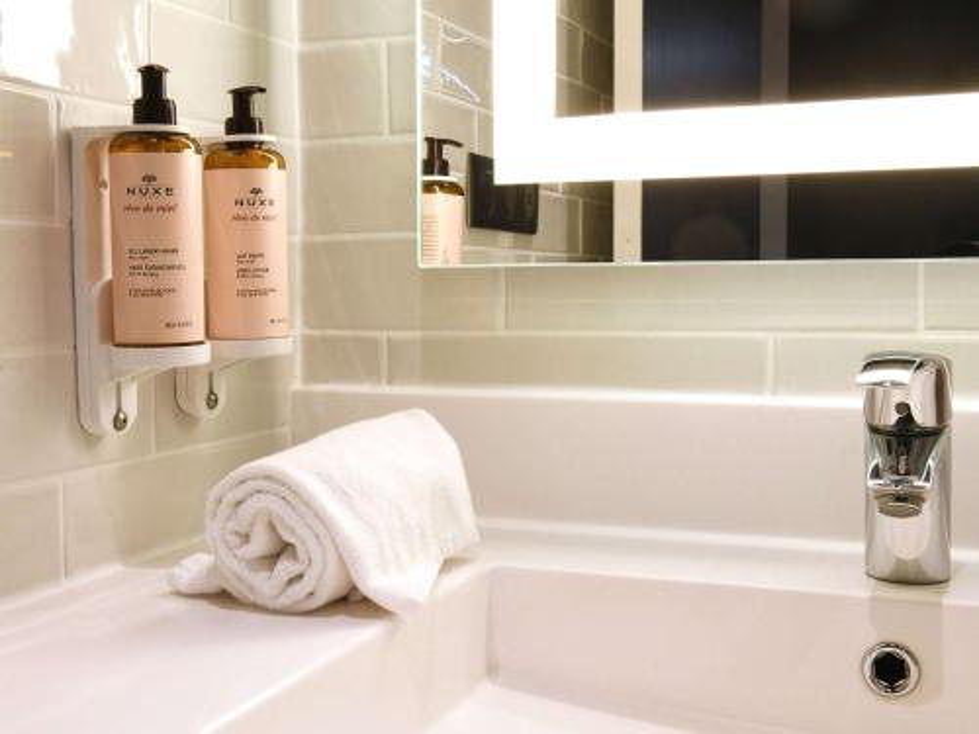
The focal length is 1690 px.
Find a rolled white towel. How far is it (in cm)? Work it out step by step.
Pixel: (339, 521)
Edges: (171, 572), (465, 478)
Size in pixels = √((465 − 171)² + (572 − 478)²) = 309 px
Actual size ≈ 20.0 cm
Depth = focal length × actual size / size in pixels = 1690 × 20.0 / 309 = 109.4 cm
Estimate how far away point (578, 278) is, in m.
1.334
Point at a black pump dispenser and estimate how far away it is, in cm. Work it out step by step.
Pixel: (153, 98)
Edges: (153, 65), (155, 124)
Size in pixels = √((155 − 153)² + (124 − 65)²) = 59 px
Actual size ≈ 3.8 cm
Depth = focal length × actual size / size in pixels = 1690 × 3.8 / 59 = 108.8 cm
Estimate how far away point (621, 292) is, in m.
1.322
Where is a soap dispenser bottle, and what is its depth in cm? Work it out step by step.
Pixel: (155, 224)
Edges: (153, 65), (159, 345)
Size in pixels = √((159 − 153)² + (345 − 65)²) = 280 px
Actual size ≈ 18.2 cm
Depth = focal length × actual size / size in pixels = 1690 × 18.2 / 280 = 109.8 cm
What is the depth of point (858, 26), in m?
1.247
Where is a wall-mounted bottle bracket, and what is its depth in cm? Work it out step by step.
Pixel: (94, 300)
Edges: (83, 128), (122, 433)
Size in pixels = √((122 − 83)² + (433 − 128)²) = 307 px
Actual size ≈ 20.5 cm
Depth = focal length × actual size / size in pixels = 1690 × 20.5 / 307 = 112.9 cm
